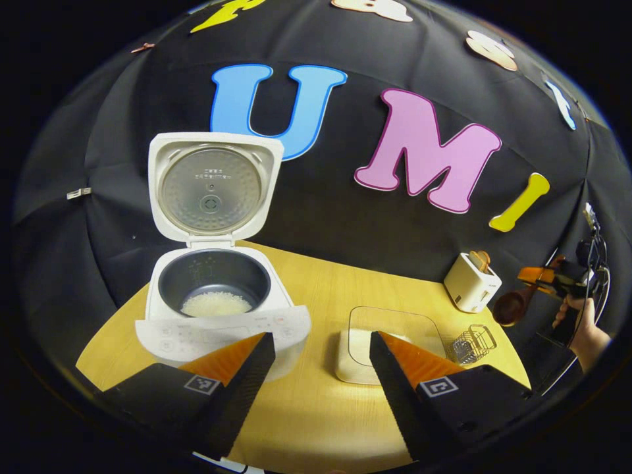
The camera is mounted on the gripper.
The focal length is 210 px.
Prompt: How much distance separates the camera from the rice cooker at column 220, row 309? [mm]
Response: 386

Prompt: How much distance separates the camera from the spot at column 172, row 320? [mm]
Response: 187

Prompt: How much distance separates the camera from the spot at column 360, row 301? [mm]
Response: 575

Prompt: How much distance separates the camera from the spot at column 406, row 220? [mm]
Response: 566

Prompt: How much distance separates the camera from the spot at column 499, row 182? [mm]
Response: 414

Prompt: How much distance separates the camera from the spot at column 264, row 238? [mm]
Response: 681

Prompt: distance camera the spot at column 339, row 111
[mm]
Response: 400

